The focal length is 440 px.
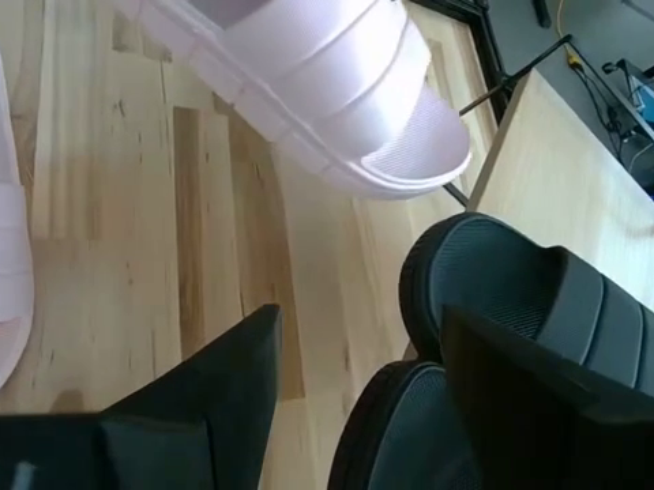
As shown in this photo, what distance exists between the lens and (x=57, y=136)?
0.293 meters

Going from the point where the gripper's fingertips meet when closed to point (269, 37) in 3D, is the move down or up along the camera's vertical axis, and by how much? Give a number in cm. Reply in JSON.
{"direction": "up", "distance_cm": 9.2}

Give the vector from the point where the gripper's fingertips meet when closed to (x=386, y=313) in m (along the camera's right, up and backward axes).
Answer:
(0.041, -0.041, -0.276)

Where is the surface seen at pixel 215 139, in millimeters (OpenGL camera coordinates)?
(-89, 85, -354)

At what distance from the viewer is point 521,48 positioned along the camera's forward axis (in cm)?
262.2

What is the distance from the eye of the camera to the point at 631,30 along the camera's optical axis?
142.59 inches

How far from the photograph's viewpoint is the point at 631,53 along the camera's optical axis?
3.469 metres

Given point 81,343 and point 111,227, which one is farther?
point 111,227

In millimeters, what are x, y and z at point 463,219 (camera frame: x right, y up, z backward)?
(63, 12, -205)

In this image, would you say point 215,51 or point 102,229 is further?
point 102,229

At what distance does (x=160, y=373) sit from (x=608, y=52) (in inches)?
157.21

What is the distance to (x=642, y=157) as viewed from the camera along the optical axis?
2932 millimetres

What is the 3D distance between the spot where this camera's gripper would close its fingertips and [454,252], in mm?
100

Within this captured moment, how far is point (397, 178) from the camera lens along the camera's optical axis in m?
0.203

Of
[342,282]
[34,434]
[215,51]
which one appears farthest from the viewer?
[342,282]

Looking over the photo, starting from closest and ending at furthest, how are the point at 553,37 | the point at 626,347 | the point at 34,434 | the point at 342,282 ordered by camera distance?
the point at 34,434
the point at 626,347
the point at 342,282
the point at 553,37

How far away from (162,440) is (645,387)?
21.4 centimetres

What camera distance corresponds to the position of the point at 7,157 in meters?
0.257

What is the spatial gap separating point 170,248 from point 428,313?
7.88 inches

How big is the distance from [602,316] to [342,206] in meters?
0.240

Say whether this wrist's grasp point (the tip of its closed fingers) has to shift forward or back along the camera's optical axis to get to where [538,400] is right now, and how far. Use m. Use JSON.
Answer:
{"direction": "back", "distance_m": 0.044}

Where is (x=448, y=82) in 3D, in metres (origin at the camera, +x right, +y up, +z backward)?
(0.151, 0.201, -0.545)

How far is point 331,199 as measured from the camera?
0.395 meters

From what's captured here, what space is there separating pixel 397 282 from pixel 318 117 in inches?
9.76

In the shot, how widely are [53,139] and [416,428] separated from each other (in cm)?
28.6

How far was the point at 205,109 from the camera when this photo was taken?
14.06 inches

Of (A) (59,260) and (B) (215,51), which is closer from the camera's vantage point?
(B) (215,51)
